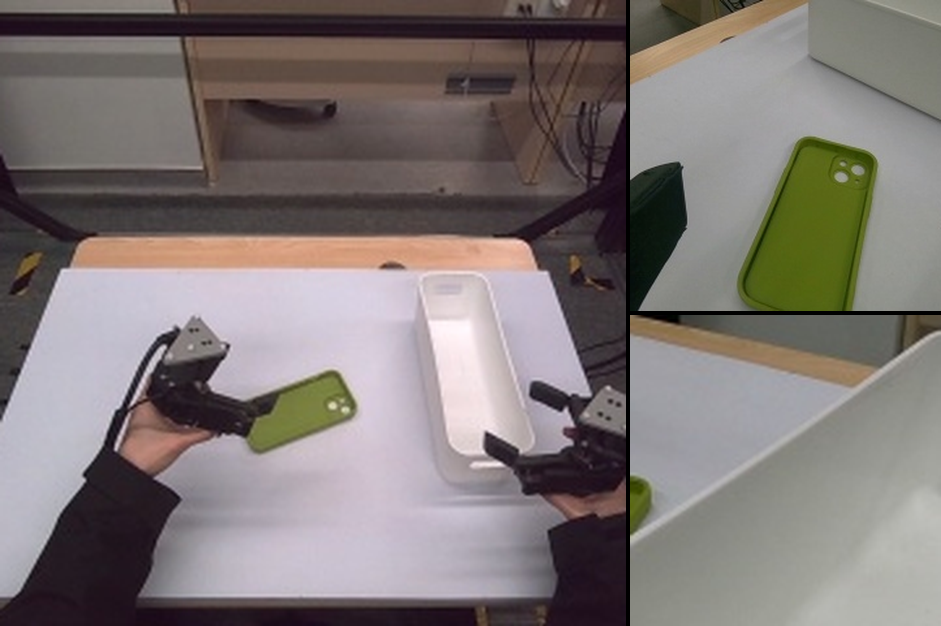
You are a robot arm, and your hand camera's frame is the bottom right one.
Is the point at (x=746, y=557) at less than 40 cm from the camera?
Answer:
yes
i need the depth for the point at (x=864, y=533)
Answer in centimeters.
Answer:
around 30.0 cm
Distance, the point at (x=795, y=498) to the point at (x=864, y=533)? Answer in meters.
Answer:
around 0.083 m
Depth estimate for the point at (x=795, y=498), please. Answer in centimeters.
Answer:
around 22.8 cm
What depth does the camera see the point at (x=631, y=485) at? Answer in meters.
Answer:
around 0.337 m
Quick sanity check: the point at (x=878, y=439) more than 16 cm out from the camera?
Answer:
yes
